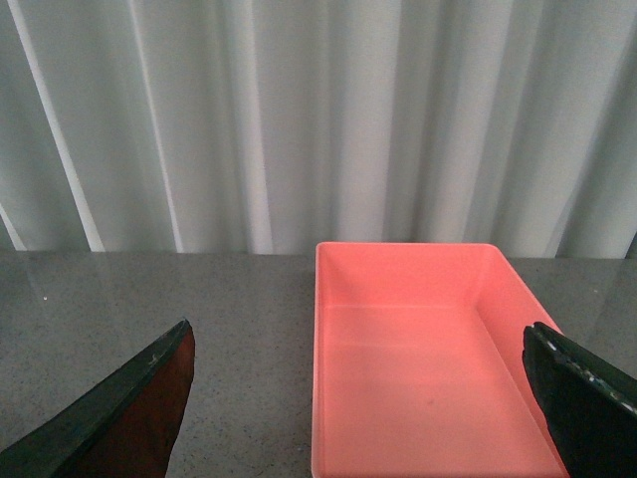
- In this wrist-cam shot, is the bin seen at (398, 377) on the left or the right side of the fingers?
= right
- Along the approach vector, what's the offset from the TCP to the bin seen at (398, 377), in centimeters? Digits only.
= 24.8
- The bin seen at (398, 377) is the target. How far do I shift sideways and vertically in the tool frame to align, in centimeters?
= 8.5 right, then 29.9 down
